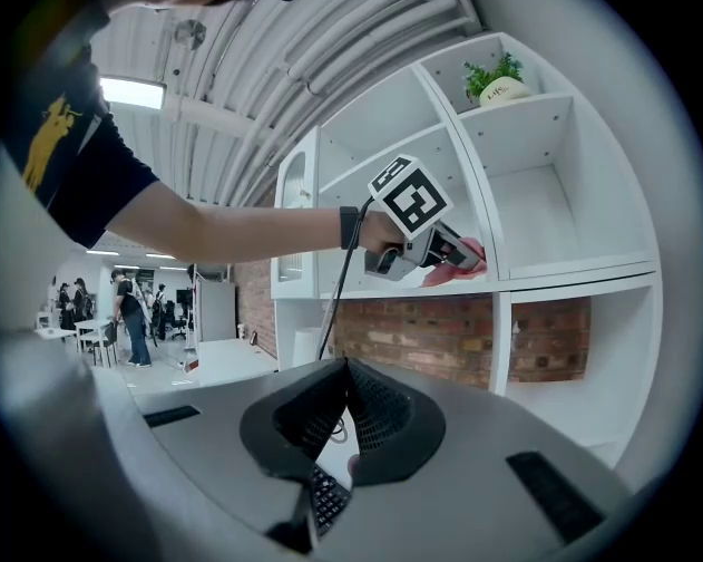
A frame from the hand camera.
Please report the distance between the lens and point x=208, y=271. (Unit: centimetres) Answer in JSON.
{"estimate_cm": 249.8}
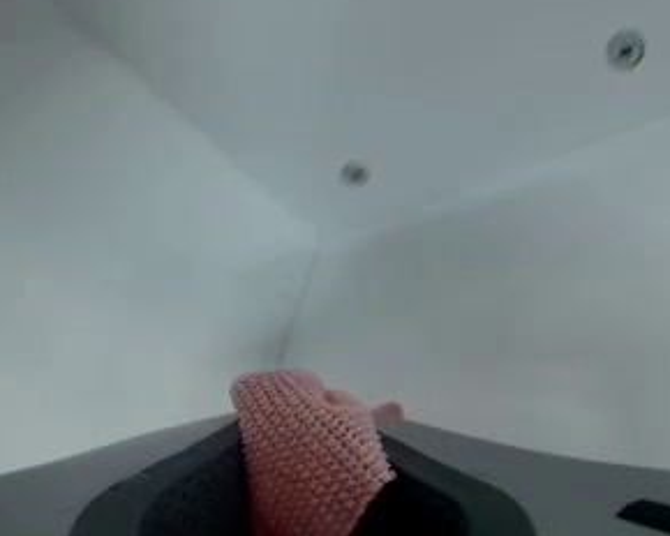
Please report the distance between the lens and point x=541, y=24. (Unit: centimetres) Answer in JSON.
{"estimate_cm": 10.0}
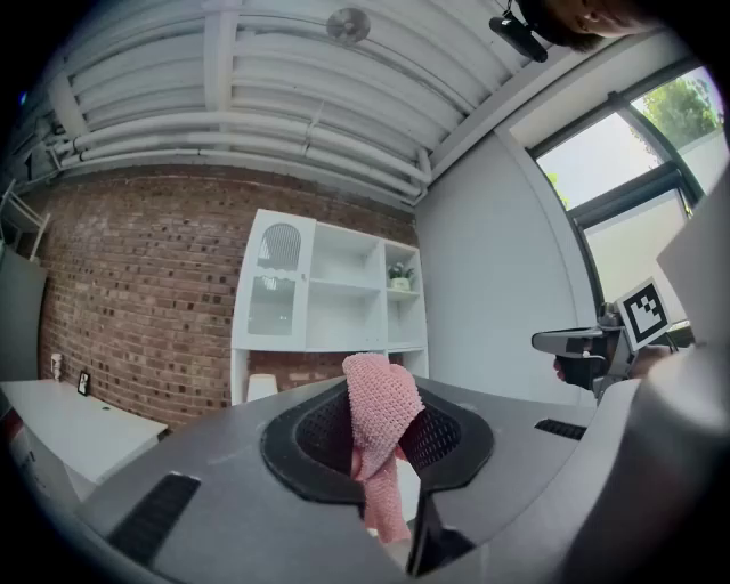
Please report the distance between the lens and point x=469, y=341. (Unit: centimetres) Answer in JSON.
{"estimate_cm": 108.7}
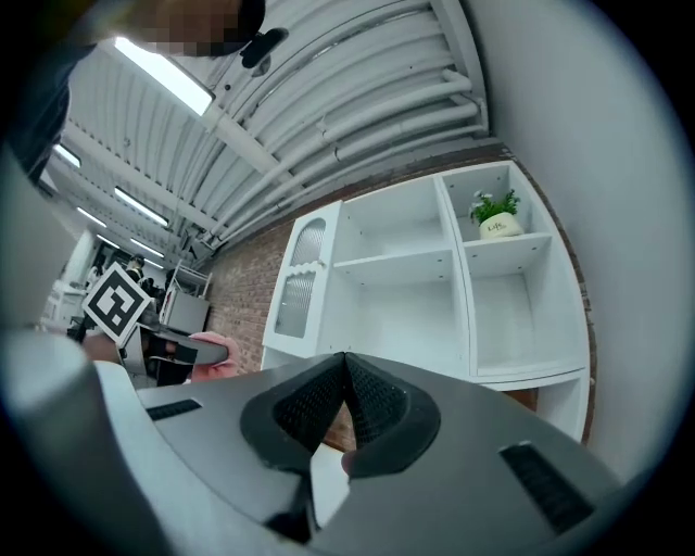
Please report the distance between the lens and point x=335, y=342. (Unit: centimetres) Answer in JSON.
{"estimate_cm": 54.8}
